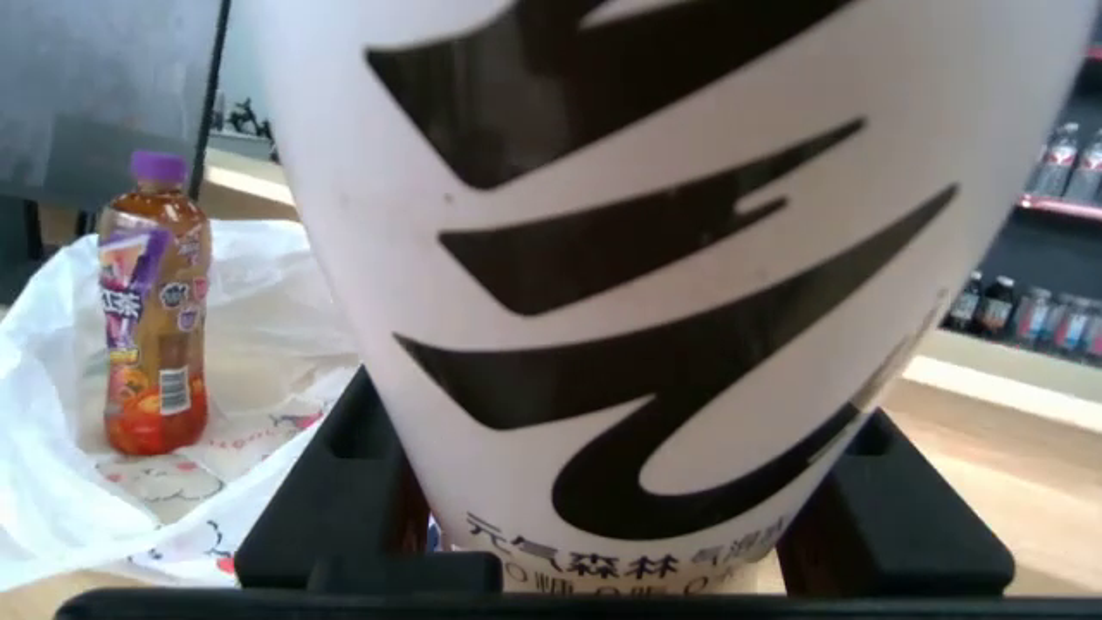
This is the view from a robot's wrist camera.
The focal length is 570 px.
Tip to tip, the bottle at 155,226 measures about 9 in.
